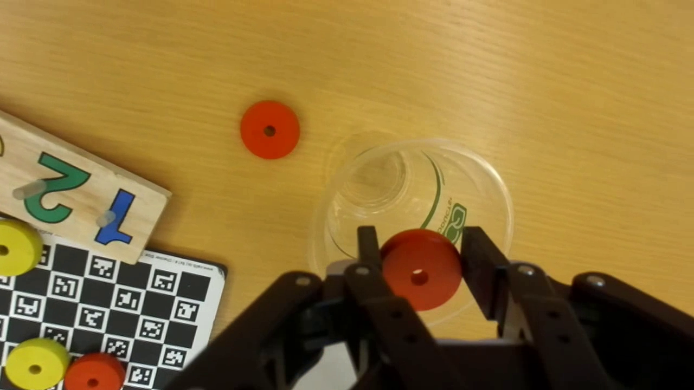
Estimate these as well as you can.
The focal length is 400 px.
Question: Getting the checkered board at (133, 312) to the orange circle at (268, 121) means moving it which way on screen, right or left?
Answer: right

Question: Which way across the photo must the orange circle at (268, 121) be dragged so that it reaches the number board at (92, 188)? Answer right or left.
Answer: left

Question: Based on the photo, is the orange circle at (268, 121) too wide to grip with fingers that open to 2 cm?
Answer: yep

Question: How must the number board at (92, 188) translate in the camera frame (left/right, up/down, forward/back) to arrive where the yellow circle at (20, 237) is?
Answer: left 4.7 cm, down 3.0 cm and forward 0.4 cm

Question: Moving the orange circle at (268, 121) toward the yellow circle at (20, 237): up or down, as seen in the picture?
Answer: down

